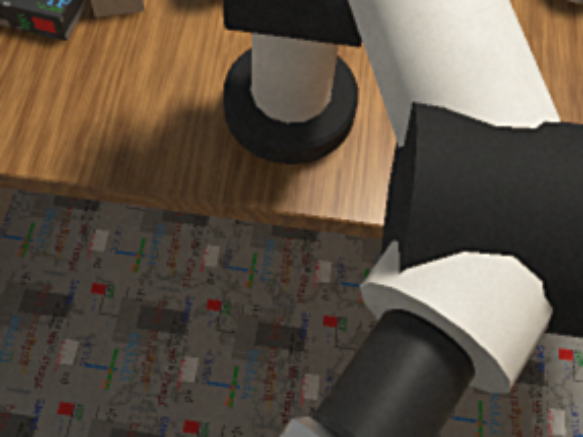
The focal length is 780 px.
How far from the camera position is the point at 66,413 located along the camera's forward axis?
1.564 m

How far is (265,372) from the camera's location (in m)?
1.618

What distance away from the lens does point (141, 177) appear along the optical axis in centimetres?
73.1

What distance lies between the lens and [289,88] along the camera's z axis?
674 millimetres

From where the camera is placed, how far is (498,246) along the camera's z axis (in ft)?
1.070

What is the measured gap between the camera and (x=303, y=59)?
0.639 metres
